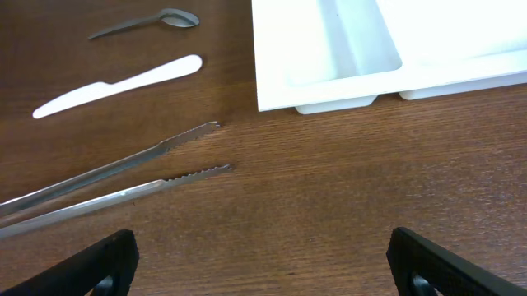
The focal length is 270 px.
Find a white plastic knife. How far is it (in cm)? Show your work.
Position in the image: (185, 66)
Opposite edges: (36, 109), (202, 61)
Size in pixels = √((202 - 36)² + (109 - 61)²) = 173 px
Physical size ≈ 17.4 cm
Distance from the camera = focal length · physical size / size in pixels = 270 · 17.4 / 173 = 27.2 cm
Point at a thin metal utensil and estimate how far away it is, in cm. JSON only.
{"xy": [158, 185], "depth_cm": 20.3}
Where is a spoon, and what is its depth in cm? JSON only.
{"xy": [179, 19], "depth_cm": 28.8}
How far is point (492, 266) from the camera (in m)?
0.147
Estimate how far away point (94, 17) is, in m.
0.327
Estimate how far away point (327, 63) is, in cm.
23.2
